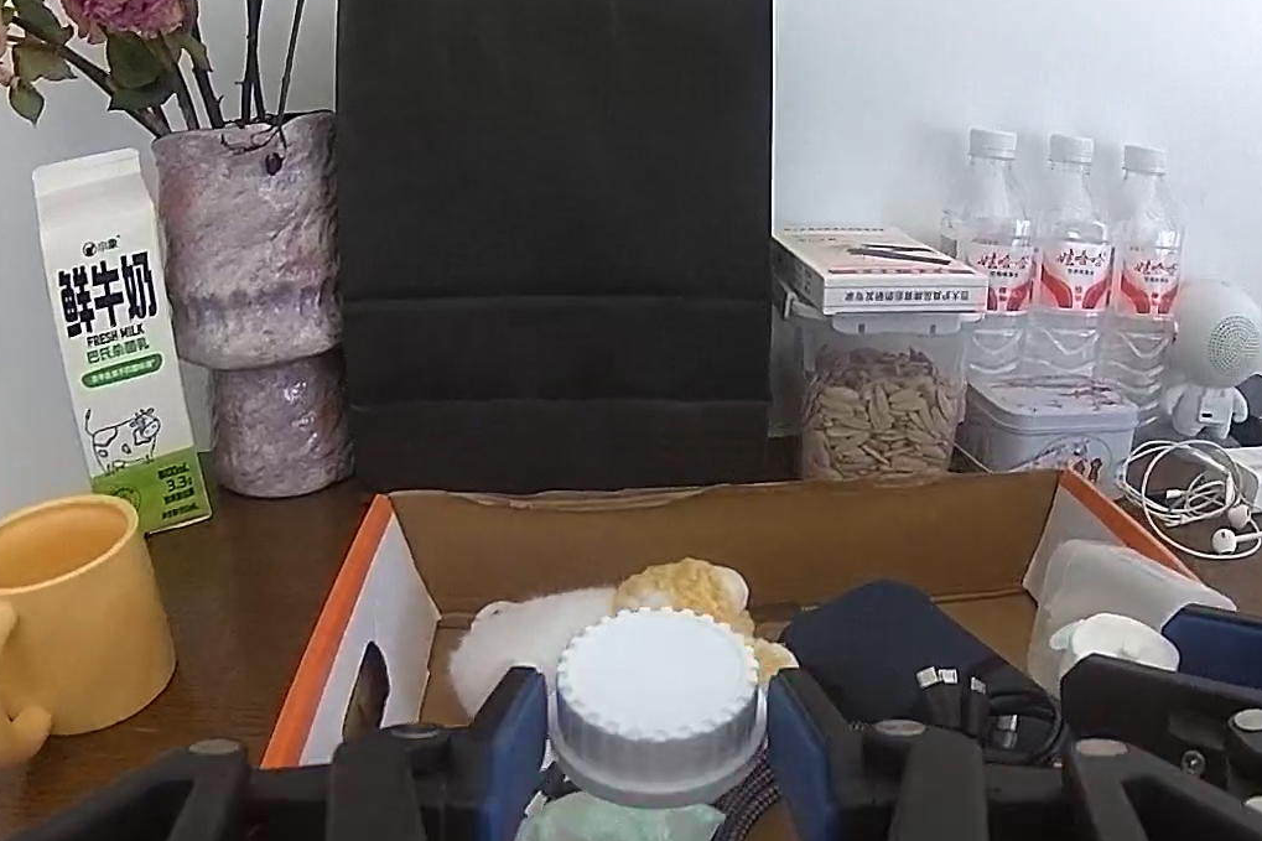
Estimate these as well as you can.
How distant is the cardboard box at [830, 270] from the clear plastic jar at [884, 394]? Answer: About 9.7 cm.
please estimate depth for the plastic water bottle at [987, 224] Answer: Approximately 58.9 cm.
